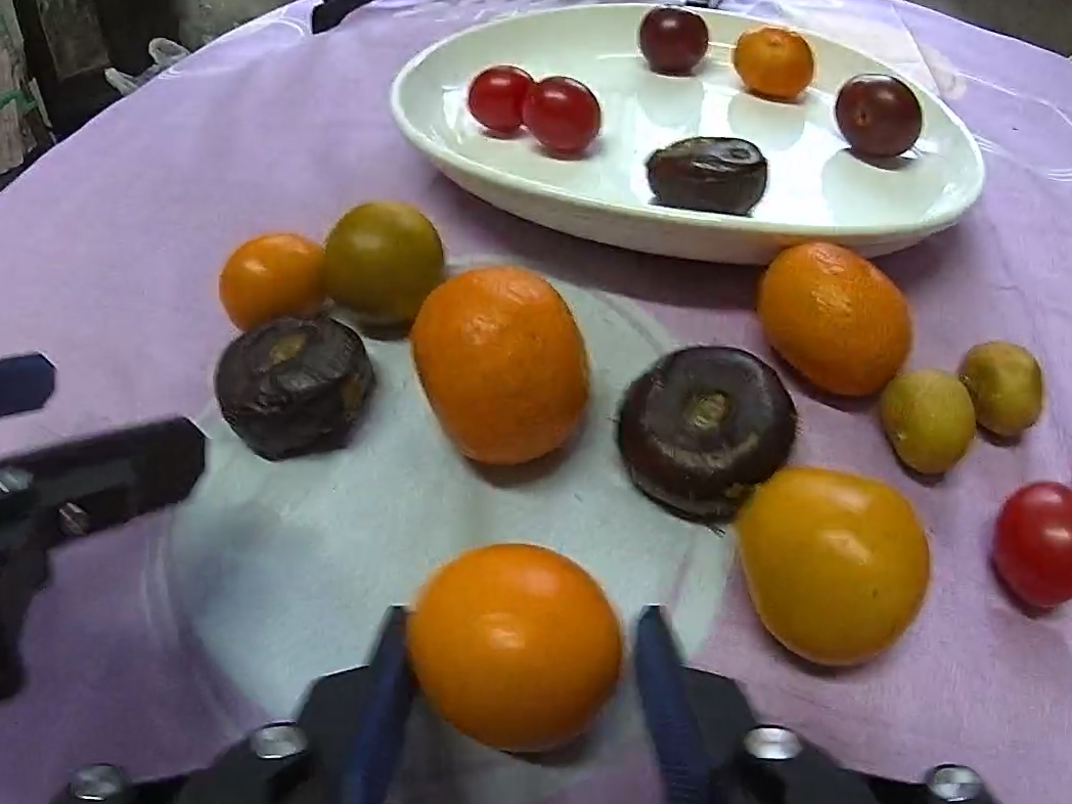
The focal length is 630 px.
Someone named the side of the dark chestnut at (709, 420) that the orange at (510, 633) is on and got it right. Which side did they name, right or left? Left.
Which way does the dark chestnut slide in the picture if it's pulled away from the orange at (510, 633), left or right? Right.
